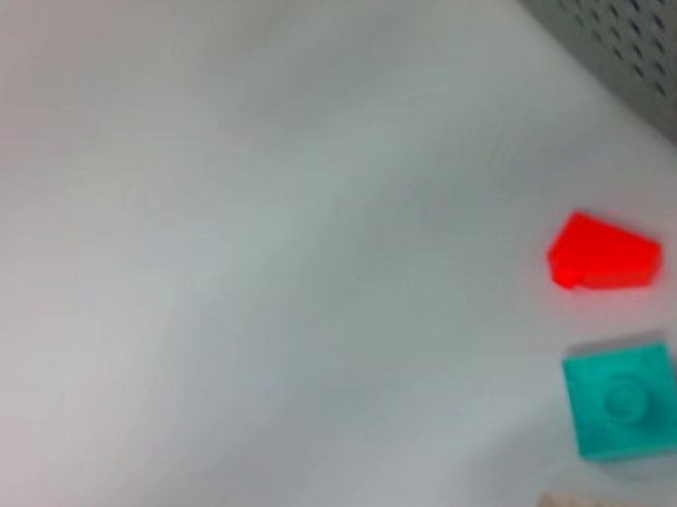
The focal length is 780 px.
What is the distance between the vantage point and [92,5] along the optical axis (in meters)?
0.427

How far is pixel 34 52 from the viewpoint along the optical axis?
0.428 meters

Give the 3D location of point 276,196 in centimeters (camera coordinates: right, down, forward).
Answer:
(-2.5, -2.3, 32.5)

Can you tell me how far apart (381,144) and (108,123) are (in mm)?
144

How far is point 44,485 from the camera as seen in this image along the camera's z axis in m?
0.305

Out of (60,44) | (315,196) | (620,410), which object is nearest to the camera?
(620,410)

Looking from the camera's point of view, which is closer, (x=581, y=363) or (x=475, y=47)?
(x=581, y=363)

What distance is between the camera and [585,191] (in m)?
0.275

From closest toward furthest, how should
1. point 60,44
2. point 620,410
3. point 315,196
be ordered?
1. point 620,410
2. point 315,196
3. point 60,44

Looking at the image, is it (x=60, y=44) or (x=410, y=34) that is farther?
(x=60, y=44)

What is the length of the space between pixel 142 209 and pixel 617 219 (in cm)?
20.0

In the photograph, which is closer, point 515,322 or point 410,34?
point 515,322

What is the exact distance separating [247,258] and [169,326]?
0.041 m

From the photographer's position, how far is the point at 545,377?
0.823ft

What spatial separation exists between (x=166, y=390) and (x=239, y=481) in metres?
0.050

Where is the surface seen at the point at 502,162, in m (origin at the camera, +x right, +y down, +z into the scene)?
(0.061, -0.034, 0.292)

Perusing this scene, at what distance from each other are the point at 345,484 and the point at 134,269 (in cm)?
13.6

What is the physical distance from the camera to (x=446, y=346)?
0.268 m

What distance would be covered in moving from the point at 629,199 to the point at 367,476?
13.0cm

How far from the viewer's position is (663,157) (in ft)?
0.882

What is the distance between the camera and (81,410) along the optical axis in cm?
31.4

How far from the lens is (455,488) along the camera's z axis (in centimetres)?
24.6

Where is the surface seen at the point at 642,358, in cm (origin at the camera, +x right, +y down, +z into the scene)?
(9.1, 3.1, 23.2)
